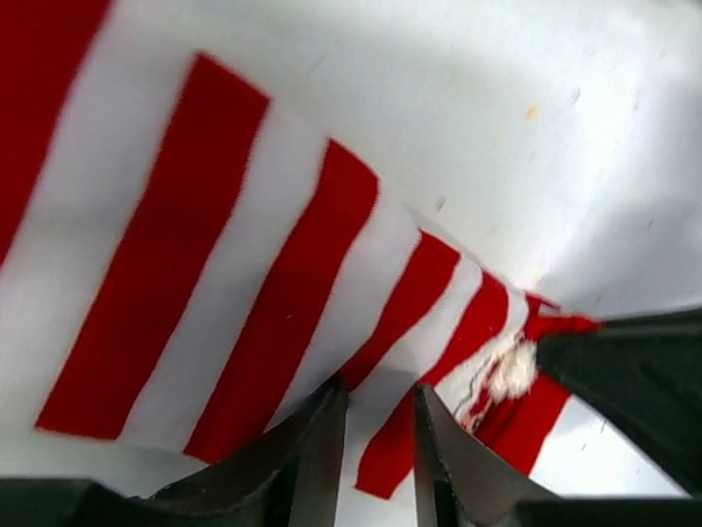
In this picture, the fabric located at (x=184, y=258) is left of the gripper or right? left
